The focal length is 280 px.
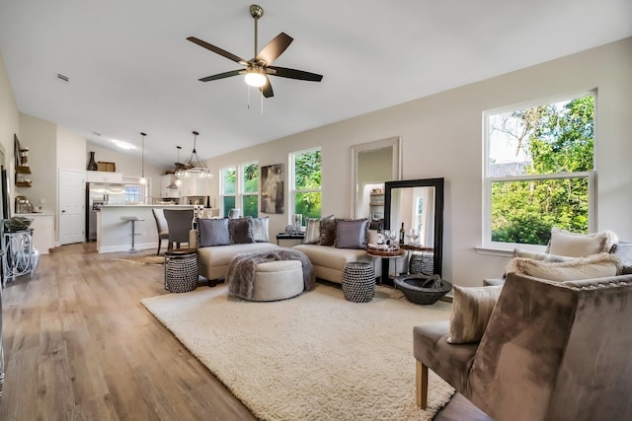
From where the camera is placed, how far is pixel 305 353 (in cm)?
213

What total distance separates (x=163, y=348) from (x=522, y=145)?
13.5ft

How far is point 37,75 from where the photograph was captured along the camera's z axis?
4.81 meters

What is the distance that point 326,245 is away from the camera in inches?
174

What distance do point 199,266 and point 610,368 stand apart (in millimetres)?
4104

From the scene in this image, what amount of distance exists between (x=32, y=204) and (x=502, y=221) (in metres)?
9.97

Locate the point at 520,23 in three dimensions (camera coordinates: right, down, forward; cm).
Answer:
(179, -164, 245)

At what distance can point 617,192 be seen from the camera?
8.41 feet

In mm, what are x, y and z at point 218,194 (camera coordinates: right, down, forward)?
(-2925, -475, 8430)

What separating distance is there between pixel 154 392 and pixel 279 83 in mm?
3847

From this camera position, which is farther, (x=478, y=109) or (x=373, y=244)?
(x=373, y=244)

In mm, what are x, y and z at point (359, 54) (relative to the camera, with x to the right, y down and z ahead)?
(497, -1765, 3172)

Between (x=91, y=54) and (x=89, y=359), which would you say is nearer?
(x=89, y=359)

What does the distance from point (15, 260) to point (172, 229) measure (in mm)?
2147

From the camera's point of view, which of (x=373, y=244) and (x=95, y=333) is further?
(x=373, y=244)

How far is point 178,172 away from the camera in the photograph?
6797mm

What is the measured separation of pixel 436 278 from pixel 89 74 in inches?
235

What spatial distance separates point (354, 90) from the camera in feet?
12.9

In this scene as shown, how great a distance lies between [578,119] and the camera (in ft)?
9.36

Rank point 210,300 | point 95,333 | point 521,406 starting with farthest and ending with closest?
point 210,300 > point 95,333 > point 521,406

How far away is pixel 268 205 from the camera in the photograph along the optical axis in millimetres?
6531

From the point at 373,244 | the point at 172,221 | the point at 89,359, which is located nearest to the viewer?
the point at 89,359

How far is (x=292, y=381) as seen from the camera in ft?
5.89
